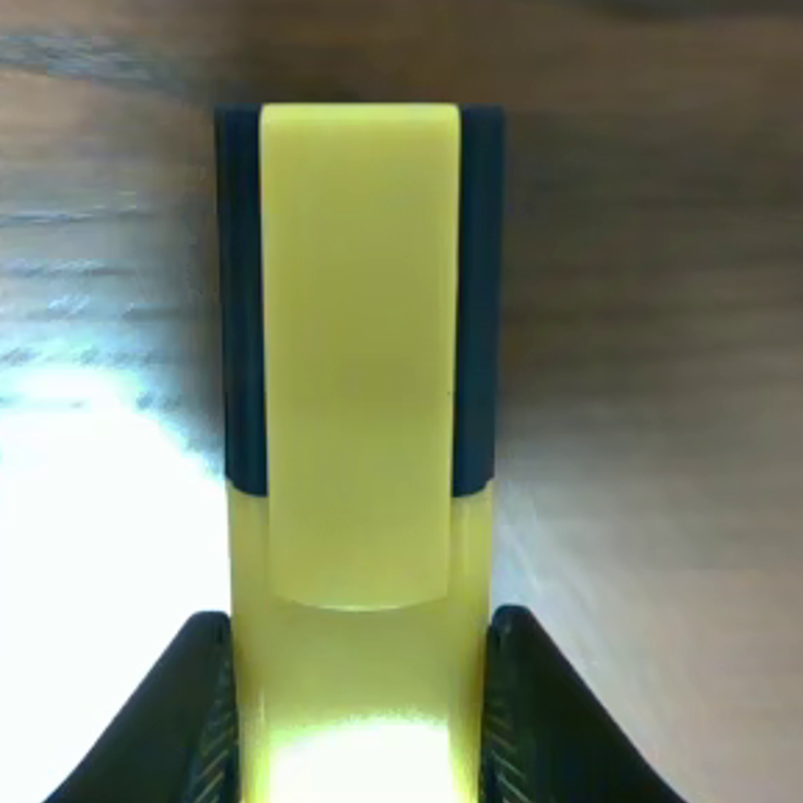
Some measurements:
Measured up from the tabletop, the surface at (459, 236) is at 4.5 centimetres.
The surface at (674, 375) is 0.0 centimetres above the tabletop.
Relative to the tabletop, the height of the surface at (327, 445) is 4.6 centimetres.
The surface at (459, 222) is 4.5 centimetres above the tabletop.
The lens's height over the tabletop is 11.7 centimetres.
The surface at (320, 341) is 4.5 centimetres above the tabletop.
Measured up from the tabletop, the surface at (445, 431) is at 4.6 centimetres.
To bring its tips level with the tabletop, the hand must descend 3.4 centimetres.
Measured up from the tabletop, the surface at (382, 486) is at 4.6 centimetres.
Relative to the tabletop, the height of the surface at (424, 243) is 4.5 centimetres.
